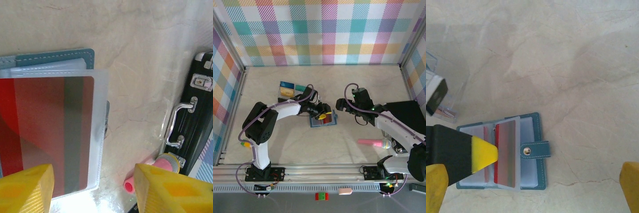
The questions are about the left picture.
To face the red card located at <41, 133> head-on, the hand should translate 3.0 cm to the left and 1.4 cm up.
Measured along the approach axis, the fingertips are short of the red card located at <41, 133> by 1.6 cm.
